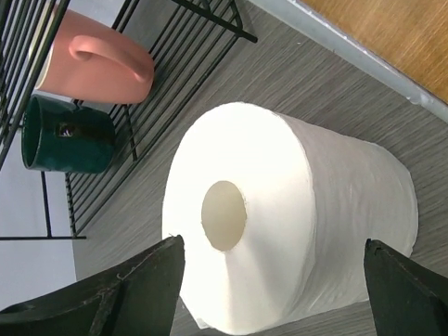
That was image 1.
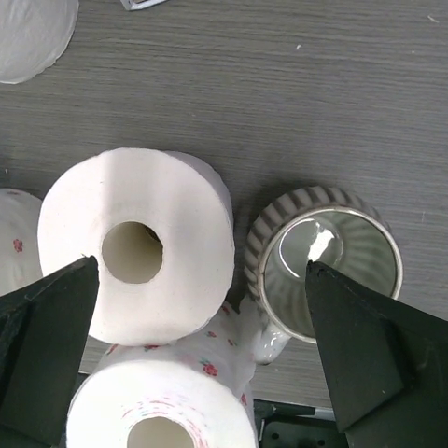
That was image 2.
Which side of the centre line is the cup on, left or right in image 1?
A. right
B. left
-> B
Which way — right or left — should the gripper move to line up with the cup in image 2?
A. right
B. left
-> A
